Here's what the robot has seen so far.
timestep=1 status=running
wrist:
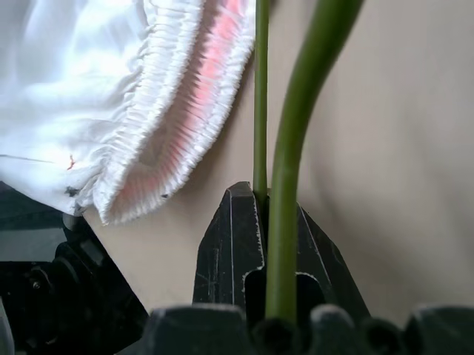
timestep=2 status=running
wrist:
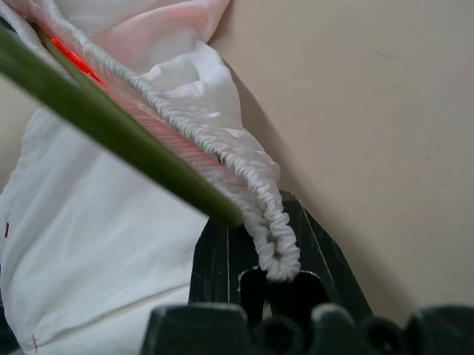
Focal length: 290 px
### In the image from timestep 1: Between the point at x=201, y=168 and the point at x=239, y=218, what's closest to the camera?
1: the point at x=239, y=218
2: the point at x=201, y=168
1: the point at x=239, y=218

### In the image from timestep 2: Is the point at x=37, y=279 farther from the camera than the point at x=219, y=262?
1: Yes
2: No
1: Yes

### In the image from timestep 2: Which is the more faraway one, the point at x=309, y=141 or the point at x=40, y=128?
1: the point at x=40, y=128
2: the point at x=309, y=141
1: the point at x=40, y=128

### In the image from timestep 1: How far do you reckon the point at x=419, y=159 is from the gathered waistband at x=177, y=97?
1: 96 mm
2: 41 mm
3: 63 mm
1: 96 mm

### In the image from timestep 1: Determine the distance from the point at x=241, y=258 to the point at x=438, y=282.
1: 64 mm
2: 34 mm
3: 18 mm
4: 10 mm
1: 64 mm

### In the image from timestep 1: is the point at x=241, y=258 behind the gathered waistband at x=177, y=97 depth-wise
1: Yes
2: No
2: No

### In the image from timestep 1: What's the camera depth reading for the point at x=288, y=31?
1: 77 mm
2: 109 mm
2: 109 mm

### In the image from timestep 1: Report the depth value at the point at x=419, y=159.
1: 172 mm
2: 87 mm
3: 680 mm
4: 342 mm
2: 87 mm

